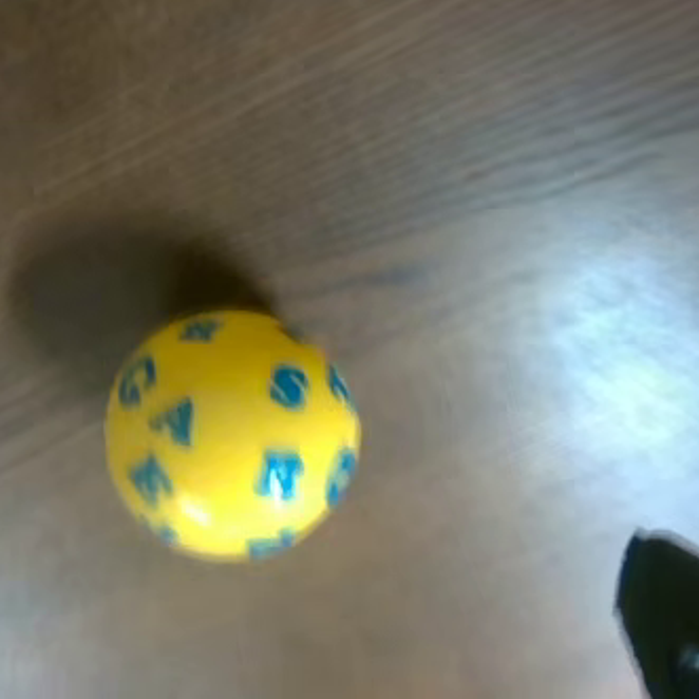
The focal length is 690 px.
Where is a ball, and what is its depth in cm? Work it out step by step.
Pixel: (231, 410)
Opposite edges: (140, 346), (317, 523)
Span in pixels = √((317 − 140)² + (523 − 346)²) = 250 px
True span ≈ 5.9 cm
Distance = focal length × true span ÷ span in pixels = 690 × 5.9 ÷ 250 = 16.3 cm
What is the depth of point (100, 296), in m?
0.201
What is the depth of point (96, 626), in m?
0.255
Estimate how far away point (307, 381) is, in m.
0.160
